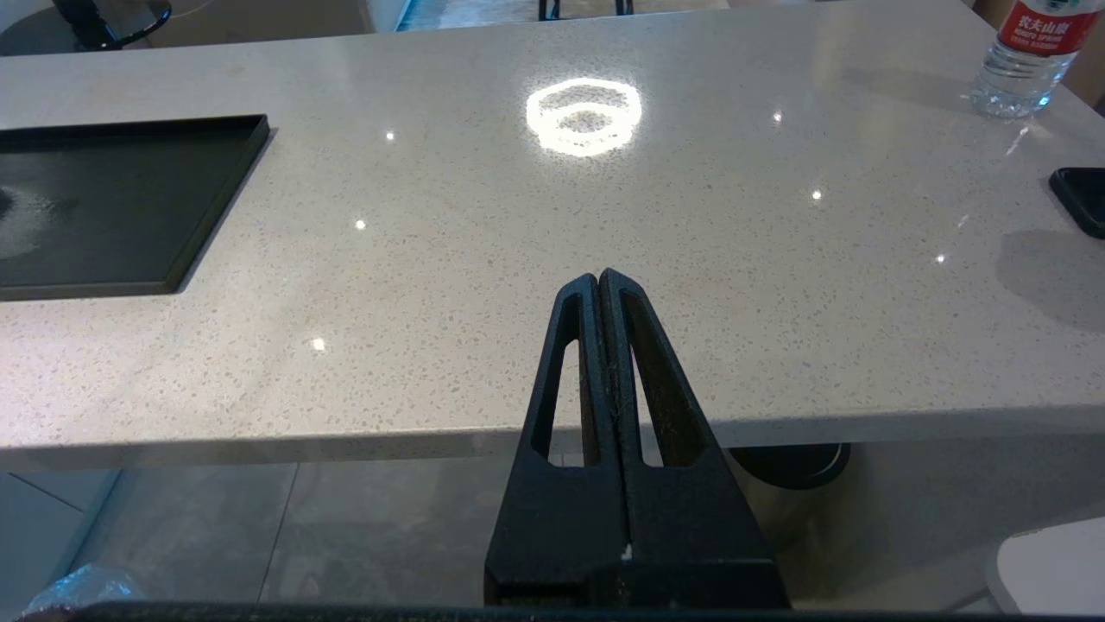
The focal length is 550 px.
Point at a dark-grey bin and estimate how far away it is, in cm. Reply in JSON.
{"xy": [791, 463], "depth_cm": 85.4}
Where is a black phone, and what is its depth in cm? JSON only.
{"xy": [1080, 198], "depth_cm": 42.5}
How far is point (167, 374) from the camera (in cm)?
37.5
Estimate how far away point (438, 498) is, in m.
1.153
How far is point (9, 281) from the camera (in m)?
0.439
